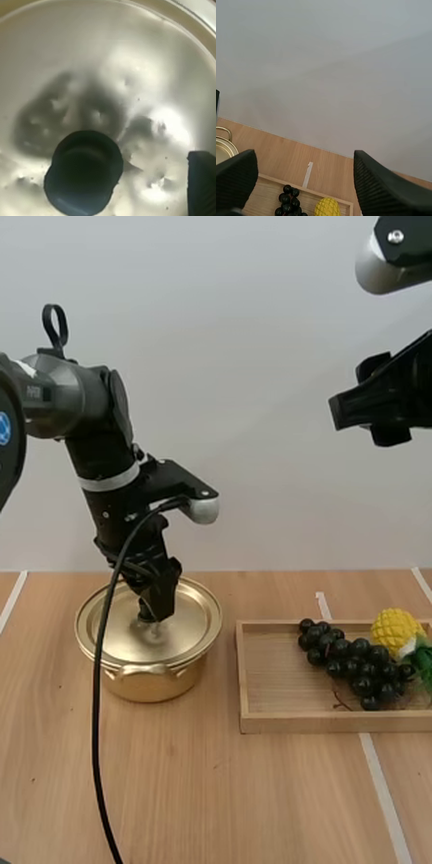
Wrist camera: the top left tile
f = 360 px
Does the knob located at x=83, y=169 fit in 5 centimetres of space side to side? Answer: Yes.
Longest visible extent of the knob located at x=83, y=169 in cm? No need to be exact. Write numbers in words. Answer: Three centimetres.
